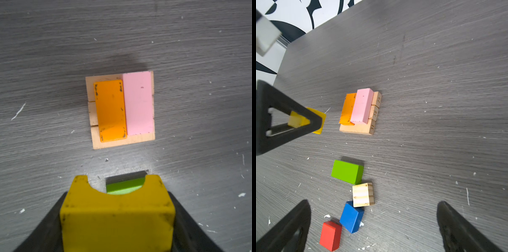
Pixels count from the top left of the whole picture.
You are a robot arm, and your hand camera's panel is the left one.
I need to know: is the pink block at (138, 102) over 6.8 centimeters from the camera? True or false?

true

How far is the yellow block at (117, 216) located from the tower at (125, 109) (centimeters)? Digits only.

9.3

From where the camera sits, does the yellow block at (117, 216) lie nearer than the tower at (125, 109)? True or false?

true

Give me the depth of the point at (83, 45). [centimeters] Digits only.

14.9

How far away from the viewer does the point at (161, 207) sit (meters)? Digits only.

0.076

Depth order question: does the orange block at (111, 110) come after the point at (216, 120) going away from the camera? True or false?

false

